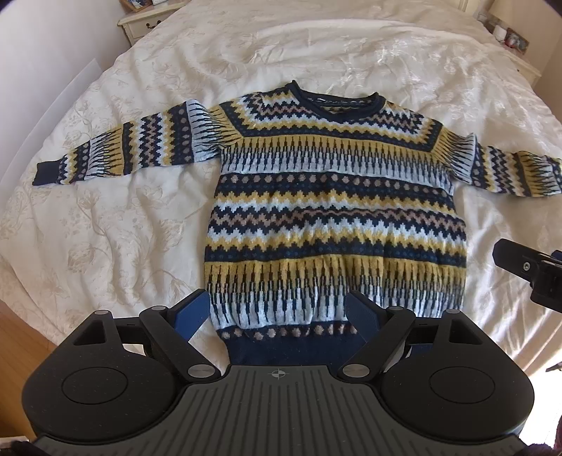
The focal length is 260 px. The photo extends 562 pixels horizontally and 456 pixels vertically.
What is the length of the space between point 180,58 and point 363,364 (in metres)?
0.796

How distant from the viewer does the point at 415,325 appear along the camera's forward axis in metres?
0.082

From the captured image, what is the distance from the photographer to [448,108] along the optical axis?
46.7 centimetres

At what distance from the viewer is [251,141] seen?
0.396 metres

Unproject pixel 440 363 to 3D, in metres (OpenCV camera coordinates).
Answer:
(0.046, 0.037, 0.056)

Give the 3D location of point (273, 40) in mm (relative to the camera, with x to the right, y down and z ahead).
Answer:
(-14, -547, 599)

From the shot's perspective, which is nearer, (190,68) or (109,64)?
(190,68)

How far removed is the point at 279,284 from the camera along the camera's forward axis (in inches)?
11.65

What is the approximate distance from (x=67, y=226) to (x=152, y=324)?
0.438 m

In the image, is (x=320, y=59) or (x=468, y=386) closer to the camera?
(x=468, y=386)

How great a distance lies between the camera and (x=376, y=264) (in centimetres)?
30.3

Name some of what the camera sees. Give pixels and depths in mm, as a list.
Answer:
- knitted sweater (334,196): 343 mm
- white bedspread (123,218): 384 mm

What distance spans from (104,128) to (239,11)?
73.1 centimetres

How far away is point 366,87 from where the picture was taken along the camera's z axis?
0.500 m

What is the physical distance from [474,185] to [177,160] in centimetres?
50.1

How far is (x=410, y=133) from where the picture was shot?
398 mm

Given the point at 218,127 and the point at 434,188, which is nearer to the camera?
the point at 434,188

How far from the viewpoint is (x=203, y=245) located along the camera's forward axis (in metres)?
0.356
